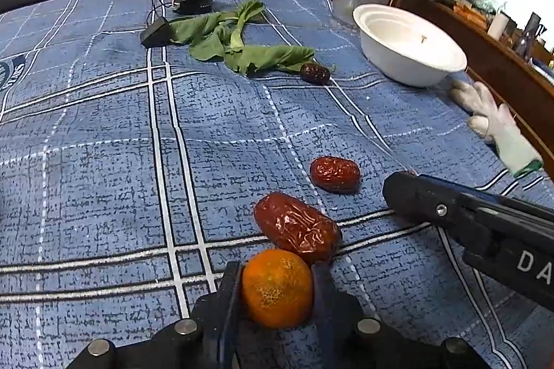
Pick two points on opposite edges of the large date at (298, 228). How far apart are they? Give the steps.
Real span ≈ 4.3 cm
Endpoints: (255, 205), (336, 249)
Span in pixels = √((336 − 255)² + (249 − 205)²) = 92 px
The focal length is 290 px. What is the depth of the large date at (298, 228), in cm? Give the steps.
Depth = focal length × real span / span in pixels = 290 × 4.3 / 92 = 13.6 cm
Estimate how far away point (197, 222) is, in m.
0.14
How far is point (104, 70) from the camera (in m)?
0.21
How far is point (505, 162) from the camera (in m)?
0.24
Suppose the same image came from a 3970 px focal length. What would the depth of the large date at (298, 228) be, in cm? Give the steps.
Depth = focal length × real span / span in pixels = 3970 × 4.3 / 92 = 185.6 cm
